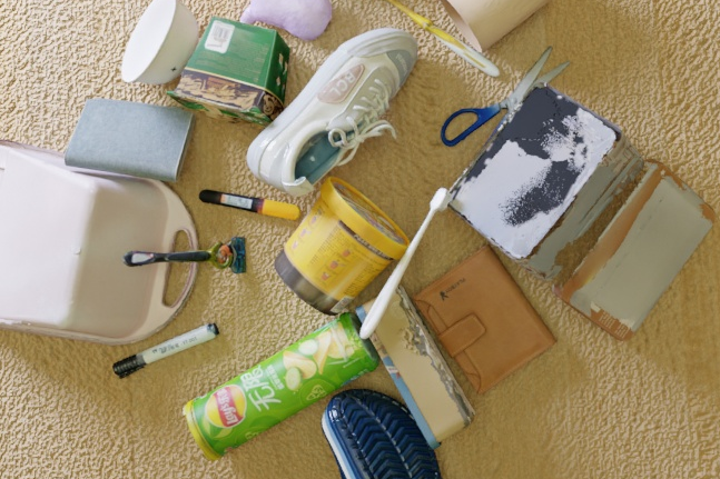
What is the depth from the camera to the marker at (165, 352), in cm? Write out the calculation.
Edge pixels: (113, 372), (218, 327)
Actual size parallel to the image plane ≈ 13.1 cm
Size in pixels = √((218 − 113)² + (372 − 327)²) = 114 px
Focal length ≈ 1020 px
Depth = focal length × actual size / size in pixels = 1020 × 13.1 / 114 = 117.2 cm
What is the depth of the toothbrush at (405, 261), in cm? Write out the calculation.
Edge pixels: (446, 188), (361, 337)
Actual size parallel to the image plane ≈ 18.2 cm
Size in pixels = √((446 − 361)² + (337 − 188)²) = 172 px
Depth = focal length × actual size / size in pixels = 1020 × 18.2 / 172 = 107.9 cm
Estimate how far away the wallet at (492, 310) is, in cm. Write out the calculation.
Edge pixels: (449, 269), (519, 368)
Actual size parallel to the image plane ≈ 13.4 cm
Size in pixels = √((519 − 449)² + (368 − 269)²) = 121 px
Depth = focal length × actual size / size in pixels = 1020 × 13.4 / 121 = 113.0 cm
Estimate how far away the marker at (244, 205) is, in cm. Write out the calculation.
Edge pixels: (199, 194), (301, 214)
Actual size parallel to the image plane ≈ 12.1 cm
Size in pixels = √((301 − 199)² + (214 − 194)²) = 104 px
Depth = focal length × actual size / size in pixels = 1020 × 12.1 / 104 = 118.7 cm
